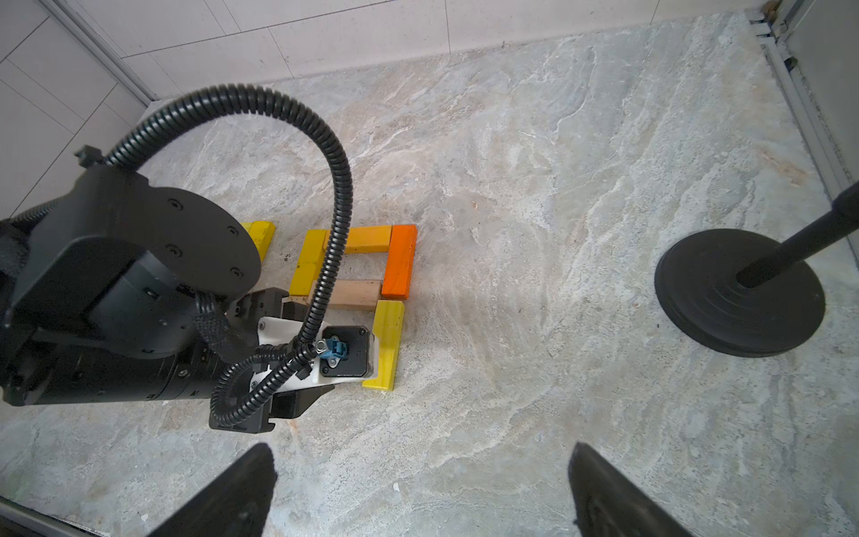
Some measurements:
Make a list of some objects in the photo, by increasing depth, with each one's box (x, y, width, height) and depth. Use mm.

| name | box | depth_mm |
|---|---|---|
| black round stand | [655, 183, 204, 174] | 262 |
| yellow wooden block | [362, 300, 42, 91] | 325 |
| orange wooden block | [382, 225, 35, 75] | 344 |
| yellow wooden block | [289, 230, 38, 66] | 377 |
| yellow wooden block | [345, 225, 47, 29] | 379 |
| yellow wooden block | [242, 221, 34, 40] | 417 |

